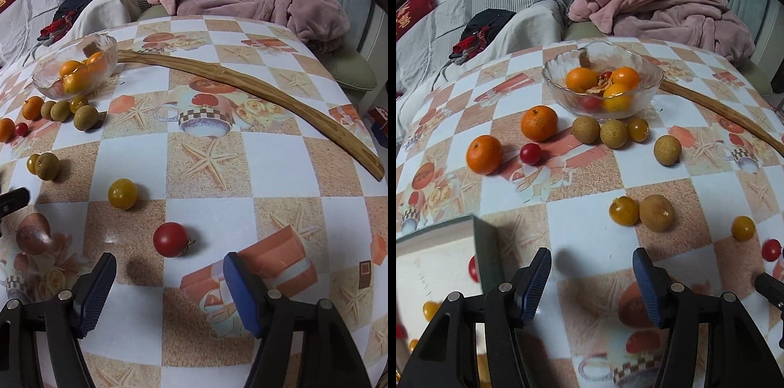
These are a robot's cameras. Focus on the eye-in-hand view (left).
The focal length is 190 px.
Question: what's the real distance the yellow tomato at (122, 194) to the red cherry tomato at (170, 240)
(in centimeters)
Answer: ~4.7 cm

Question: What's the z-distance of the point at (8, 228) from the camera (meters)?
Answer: ~0.135 m

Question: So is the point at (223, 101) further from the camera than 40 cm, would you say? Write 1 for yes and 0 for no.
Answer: 0

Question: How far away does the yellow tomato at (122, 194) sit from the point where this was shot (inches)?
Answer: ~5.0 in

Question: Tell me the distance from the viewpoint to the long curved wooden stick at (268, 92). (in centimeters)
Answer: ~17.7 cm

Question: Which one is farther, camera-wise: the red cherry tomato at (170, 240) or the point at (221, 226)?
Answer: The point at (221, 226)

